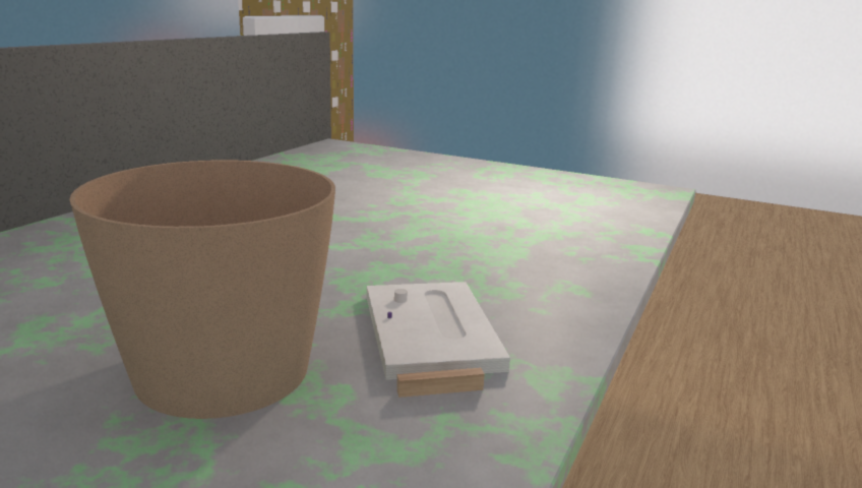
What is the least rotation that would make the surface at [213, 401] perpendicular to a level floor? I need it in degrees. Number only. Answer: 11
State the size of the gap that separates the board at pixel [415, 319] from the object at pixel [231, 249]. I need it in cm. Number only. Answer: 7.0
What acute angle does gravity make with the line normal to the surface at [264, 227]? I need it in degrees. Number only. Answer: 85
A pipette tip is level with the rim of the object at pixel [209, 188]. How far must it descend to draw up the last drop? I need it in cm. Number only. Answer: 18.3
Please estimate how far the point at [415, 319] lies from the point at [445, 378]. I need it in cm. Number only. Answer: 12.6
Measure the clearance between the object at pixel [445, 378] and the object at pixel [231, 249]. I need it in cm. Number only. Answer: 8.7
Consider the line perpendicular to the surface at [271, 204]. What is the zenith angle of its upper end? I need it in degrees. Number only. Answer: 82
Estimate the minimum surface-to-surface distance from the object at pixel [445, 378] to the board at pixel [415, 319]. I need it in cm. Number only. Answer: 1.8
